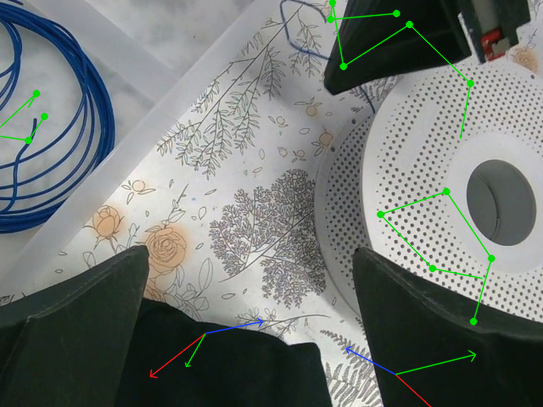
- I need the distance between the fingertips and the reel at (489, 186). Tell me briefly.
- Something like 19.4 cm.
